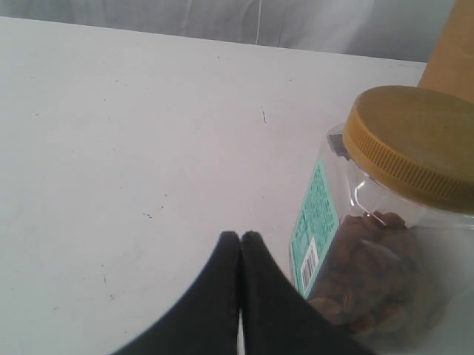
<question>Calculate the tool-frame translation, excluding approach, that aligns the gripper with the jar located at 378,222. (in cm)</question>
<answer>Shift 6.9 centimetres to the right and 2.1 centimetres down.</answer>
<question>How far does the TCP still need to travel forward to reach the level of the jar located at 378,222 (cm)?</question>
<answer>Looks like 5.9 centimetres.</answer>
